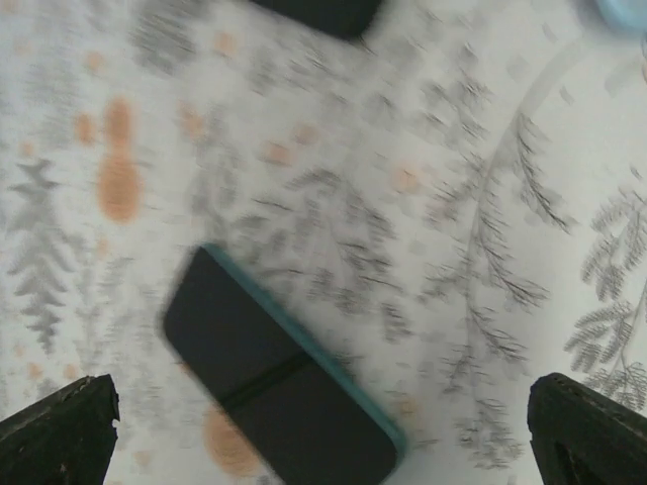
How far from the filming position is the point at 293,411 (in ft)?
0.69

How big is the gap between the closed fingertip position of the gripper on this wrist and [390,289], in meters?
0.10

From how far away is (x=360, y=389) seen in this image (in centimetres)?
19.9

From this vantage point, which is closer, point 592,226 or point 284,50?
point 592,226

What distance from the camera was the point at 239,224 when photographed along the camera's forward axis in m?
0.23

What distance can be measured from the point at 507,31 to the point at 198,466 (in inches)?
10.79

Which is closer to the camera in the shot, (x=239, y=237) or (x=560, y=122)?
(x=560, y=122)

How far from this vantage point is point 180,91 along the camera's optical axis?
0.805 feet

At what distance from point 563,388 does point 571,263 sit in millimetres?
84

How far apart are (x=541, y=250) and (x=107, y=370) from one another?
28.5 cm

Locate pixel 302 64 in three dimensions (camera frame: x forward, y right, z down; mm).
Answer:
(203, -10, -83)

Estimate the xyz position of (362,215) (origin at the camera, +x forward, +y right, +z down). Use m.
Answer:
(0.193, 0.017, -0.012)

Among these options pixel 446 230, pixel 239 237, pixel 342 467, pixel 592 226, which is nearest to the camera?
pixel 592 226

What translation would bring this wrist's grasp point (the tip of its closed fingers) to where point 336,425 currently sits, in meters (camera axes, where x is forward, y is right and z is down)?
(0.101, 0.006, 0.048)

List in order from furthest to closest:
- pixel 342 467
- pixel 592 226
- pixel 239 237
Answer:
pixel 239 237, pixel 342 467, pixel 592 226

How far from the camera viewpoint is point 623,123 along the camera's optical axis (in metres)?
0.14

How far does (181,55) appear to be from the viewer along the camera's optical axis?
0.799 ft

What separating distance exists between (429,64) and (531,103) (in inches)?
1.66

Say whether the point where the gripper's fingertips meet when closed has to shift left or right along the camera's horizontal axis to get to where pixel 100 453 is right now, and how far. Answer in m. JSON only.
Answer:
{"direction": "left", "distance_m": 0.045}

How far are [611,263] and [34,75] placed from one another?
38.8 centimetres

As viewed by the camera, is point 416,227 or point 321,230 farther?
point 321,230

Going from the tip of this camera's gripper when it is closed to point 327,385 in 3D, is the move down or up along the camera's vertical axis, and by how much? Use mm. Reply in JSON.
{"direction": "down", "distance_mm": 30}

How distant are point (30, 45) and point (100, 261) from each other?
0.18 metres

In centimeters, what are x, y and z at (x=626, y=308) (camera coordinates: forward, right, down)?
(14.6, 10.0, 2.2)

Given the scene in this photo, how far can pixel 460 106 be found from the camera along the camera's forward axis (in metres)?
0.17

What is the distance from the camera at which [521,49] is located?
0.16 meters

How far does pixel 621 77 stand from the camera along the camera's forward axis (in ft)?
0.47
